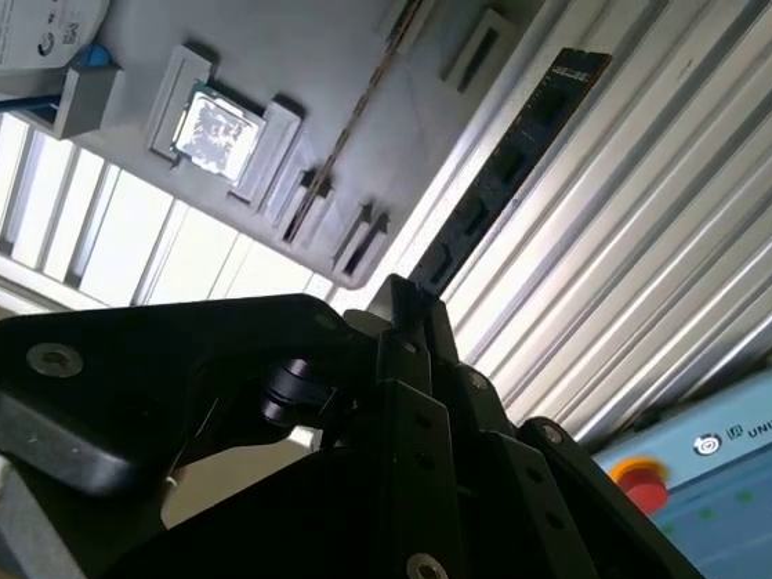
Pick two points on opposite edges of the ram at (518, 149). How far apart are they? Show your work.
Real size ~ 6.9 cm
Endpoints: (420, 286), (588, 53)
Size in pixels = sqrt((588 - 420)**2 + (286 - 53)**2) = 287 px
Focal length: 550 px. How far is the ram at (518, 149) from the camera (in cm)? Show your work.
Distance = focal length * real size / size in pixels = 550 * 6.9 / 287 = 13.2 cm
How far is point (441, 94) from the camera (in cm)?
26.7
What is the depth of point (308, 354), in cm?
10.2
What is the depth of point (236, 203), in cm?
28.8
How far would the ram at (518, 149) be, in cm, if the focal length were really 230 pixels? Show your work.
Distance = focal length * real size / size in pixels = 230 * 6.9 / 287 = 5.5 cm
